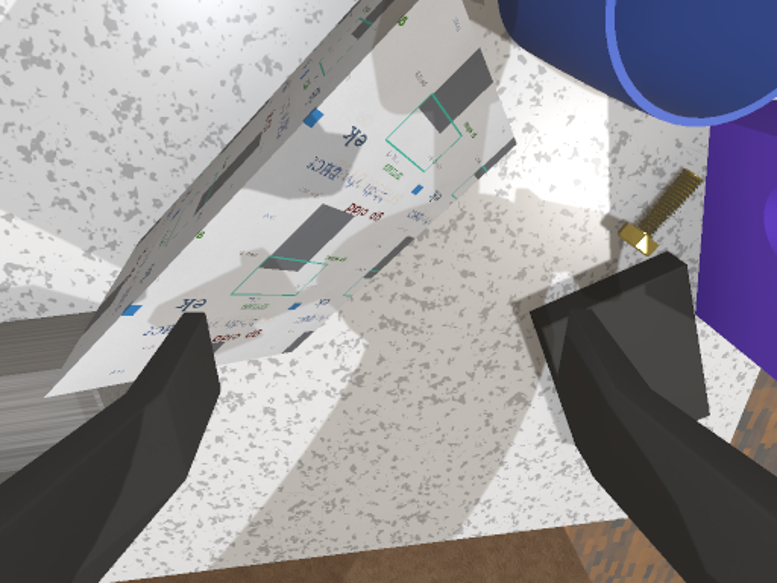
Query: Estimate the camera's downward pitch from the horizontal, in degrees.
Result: 60 deg
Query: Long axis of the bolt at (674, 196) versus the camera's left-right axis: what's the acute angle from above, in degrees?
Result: 56 deg
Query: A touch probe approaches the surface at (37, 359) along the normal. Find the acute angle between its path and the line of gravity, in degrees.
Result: 90 deg
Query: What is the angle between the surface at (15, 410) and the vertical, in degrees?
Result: 90 deg
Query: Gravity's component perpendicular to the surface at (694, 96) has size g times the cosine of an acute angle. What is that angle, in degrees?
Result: 87 deg
